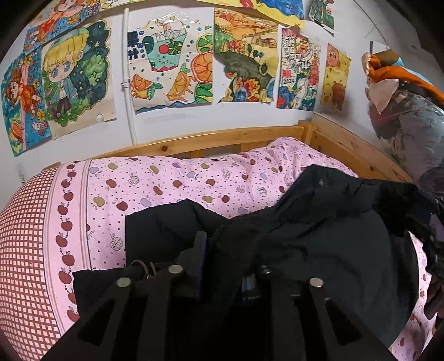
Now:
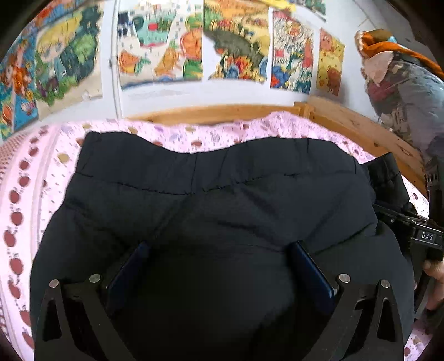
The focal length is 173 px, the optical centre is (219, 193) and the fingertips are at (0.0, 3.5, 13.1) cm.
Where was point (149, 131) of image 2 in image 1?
[169, 169]
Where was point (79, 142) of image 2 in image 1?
[109, 184]
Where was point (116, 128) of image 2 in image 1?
[139, 167]
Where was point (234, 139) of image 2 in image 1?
[242, 175]
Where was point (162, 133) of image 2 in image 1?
[180, 170]
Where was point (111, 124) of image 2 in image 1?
[133, 162]
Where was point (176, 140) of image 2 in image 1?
[193, 178]
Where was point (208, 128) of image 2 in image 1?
[220, 165]
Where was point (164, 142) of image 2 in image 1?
[183, 181]
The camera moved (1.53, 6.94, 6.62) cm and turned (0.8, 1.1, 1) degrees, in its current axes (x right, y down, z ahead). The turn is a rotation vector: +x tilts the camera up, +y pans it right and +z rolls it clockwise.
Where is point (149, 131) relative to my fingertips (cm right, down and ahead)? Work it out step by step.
Same point in image 1: (169, 169)
Lens distortion: too large to triangulate
Estimated depth ≈ 27.8 cm
Right of the camera ≈ -12.6 cm
Down from the camera ≈ -11.2 cm
Offset = (right, down, depth) - fingertips = (-12.6, -11.2, 27.8) - (0.0, 3.5, 13.1) = (-12.6, -14.7, 14.7) cm
Between the fingers? no
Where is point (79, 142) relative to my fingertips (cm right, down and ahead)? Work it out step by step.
Same point in image 1: (109, 184)
Lens distortion: too large to triangulate
Estimated depth ≈ 18.4 cm
Right of the camera ≈ -20.7 cm
Down from the camera ≈ -7.6 cm
Offset = (right, down, depth) - fingertips = (-20.7, -7.6, 18.4) - (0.0, 3.5, 13.1) = (-20.7, -11.1, 5.3) cm
Between the fingers? no
